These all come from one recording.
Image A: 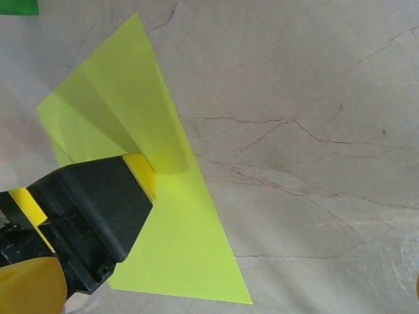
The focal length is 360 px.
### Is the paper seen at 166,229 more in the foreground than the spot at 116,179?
No

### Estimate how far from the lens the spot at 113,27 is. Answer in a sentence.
The camera is 22.8 cm from the spot at 113,27.

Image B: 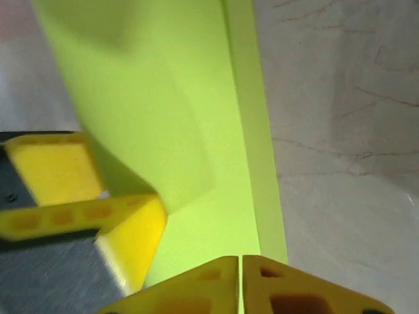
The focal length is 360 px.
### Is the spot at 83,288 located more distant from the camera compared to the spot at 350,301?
Yes

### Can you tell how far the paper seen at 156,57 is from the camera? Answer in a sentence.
I'd estimate 12.0 cm.

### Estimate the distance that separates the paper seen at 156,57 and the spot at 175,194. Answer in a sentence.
The distance is about 5.8 cm.

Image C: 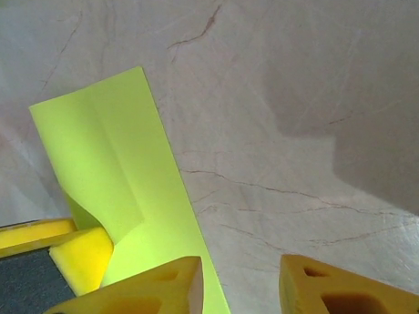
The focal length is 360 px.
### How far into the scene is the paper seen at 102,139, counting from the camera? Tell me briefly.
18.5 cm or so.

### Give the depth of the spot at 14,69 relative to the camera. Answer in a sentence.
It's about 22.0 cm away.

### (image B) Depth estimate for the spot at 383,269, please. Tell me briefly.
About 10.8 cm from the camera.

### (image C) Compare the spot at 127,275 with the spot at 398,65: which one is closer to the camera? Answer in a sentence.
The spot at 398,65 is in front.

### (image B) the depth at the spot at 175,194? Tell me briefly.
15.1 cm.

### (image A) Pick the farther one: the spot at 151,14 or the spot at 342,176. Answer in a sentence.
It would be the spot at 151,14.

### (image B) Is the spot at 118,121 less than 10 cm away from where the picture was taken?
No

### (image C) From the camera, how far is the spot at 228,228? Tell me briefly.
Somewhere near 14.8 cm.

